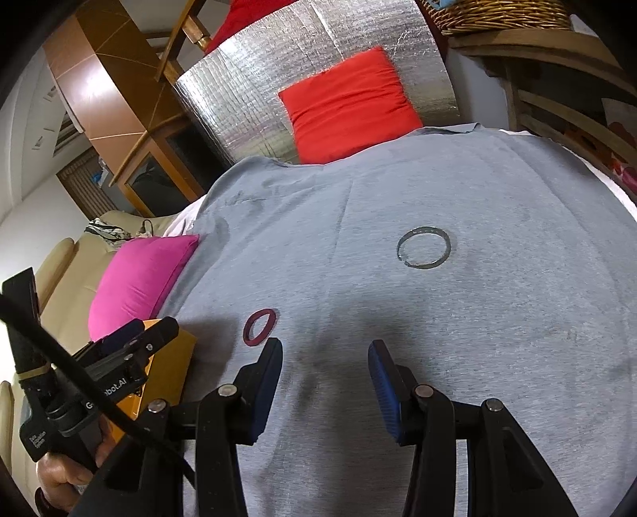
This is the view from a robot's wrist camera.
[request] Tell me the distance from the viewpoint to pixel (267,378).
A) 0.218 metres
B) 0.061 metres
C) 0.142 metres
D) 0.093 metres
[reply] D) 0.093 metres
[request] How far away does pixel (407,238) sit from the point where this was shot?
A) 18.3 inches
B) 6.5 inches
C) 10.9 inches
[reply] C) 10.9 inches
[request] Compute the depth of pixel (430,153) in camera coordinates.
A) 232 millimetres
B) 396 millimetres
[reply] B) 396 millimetres
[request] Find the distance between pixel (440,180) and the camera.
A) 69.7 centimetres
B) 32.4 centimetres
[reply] B) 32.4 centimetres
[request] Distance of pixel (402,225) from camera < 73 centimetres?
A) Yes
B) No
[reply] A) Yes
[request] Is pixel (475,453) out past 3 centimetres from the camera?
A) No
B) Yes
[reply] B) Yes
